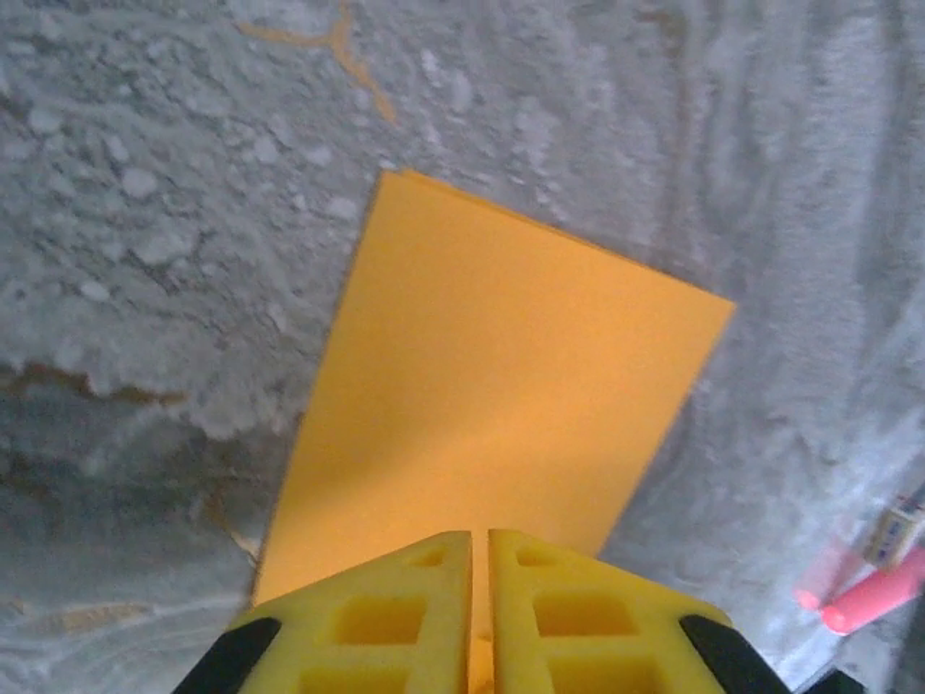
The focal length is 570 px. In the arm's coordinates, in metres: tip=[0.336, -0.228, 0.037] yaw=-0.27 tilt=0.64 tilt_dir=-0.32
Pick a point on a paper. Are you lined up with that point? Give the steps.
Paper: at (506, 391)
Spot straight below the gripper: (410, 489)
Offset right in the image ≈ 0.023 m
Offset up in the image ≈ 0.014 m
Image right, in the arm's axes = (cos(yaw), sin(yaw)) = (cos(-0.27), sin(-0.27)) = (0.964, -0.267)
Image up, in the arm's axes = (-sin(yaw), cos(yaw)) = (0.267, 0.964)
Move = offset right × image right + offset up × image up = 0.023 × (0.964, -0.267) + 0.014 × (0.267, 0.964) = (0.026, 0.007) m
Target = tip + move = (0.336, -0.228) + (0.026, 0.007) = (0.362, -0.221) m
Distance to move = √(0.026² + 0.007²) = 0.027 m
Lined up (within 0.02 m)? 0.027 ≥ 0.02, so no
